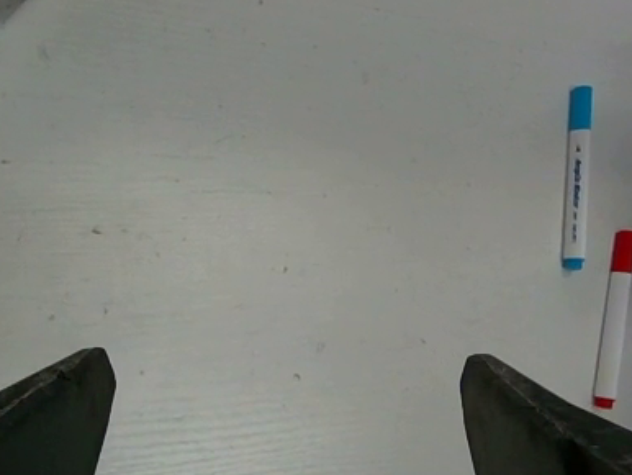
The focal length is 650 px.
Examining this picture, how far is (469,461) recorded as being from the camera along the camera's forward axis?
1.221 feet

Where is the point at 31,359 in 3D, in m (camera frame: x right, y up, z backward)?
(-0.123, -0.053, -0.272)

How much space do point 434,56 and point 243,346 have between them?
0.21 m

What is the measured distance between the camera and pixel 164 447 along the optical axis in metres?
0.29

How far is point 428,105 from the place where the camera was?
0.38 m

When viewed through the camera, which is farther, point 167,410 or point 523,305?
point 523,305

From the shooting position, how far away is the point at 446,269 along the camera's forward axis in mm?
379

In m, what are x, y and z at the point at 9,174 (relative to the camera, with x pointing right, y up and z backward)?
(-0.132, 0.027, -0.277)

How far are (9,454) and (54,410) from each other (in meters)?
0.02

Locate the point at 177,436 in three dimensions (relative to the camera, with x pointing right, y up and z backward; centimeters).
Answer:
(-6.5, -9.4, -29.7)

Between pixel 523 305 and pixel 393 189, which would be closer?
pixel 393 189

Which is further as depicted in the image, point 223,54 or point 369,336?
point 369,336

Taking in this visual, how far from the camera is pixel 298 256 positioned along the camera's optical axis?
1.101 ft

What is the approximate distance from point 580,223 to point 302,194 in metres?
0.20

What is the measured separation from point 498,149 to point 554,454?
336 millimetres

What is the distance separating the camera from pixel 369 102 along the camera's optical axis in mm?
366

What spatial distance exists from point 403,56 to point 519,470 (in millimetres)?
309

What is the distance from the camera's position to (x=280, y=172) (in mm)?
336

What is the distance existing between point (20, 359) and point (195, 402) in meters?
0.08

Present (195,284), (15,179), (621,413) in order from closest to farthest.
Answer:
(15,179)
(195,284)
(621,413)

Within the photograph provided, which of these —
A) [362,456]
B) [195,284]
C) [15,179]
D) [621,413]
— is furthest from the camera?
[621,413]

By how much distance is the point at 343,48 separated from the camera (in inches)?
14.23

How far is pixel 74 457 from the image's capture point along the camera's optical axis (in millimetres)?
126
